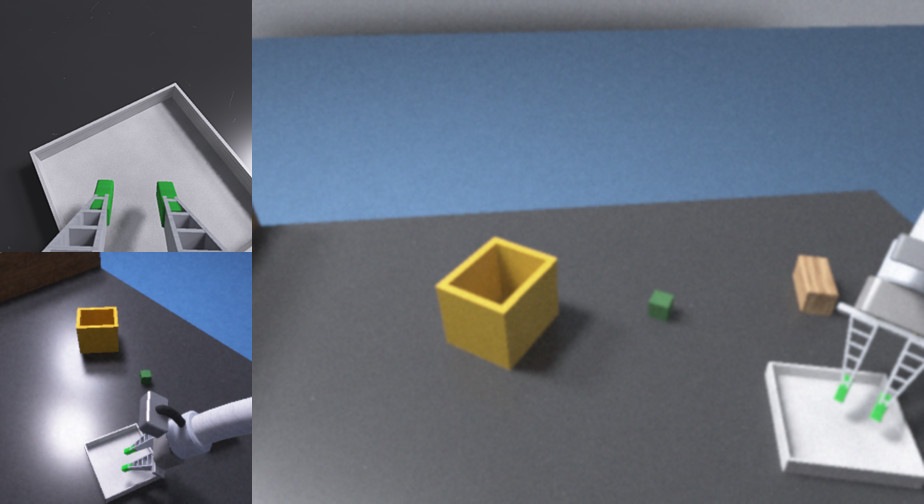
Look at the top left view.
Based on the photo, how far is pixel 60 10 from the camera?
25.6cm

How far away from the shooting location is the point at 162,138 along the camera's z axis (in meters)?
0.180

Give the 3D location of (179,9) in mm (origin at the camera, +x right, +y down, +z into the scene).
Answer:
(58, -127, 256)

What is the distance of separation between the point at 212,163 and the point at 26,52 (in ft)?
0.624

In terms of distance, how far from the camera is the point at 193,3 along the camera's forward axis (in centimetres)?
26.1

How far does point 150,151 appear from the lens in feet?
0.574

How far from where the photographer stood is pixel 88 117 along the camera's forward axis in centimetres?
19.2

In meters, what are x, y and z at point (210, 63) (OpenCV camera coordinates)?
(0.077, -0.057, 0.218)

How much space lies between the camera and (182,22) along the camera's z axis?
24.5 centimetres

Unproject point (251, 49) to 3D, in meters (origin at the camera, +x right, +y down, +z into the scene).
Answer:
(0.120, -0.073, 0.227)

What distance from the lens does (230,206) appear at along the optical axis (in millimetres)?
157

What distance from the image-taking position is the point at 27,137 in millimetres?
184

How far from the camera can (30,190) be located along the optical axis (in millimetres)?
165
